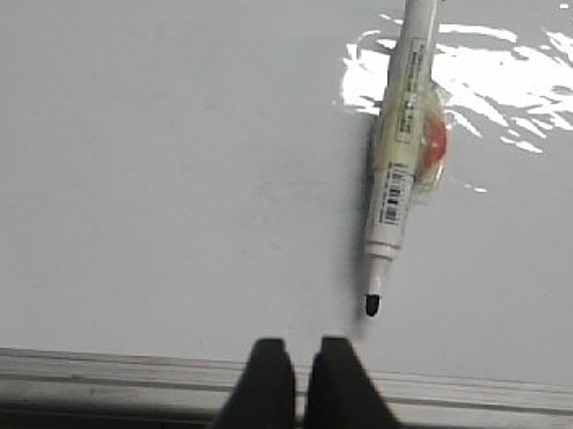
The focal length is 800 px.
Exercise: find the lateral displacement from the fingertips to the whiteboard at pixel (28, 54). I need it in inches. Something like 4.3 inches left.
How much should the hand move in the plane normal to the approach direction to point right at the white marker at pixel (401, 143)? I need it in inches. It's 1.6 inches right and 1.1 inches down.
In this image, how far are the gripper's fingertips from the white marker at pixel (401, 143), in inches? 7.8 inches away.
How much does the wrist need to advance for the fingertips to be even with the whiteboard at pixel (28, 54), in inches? That'd be 9.1 inches.
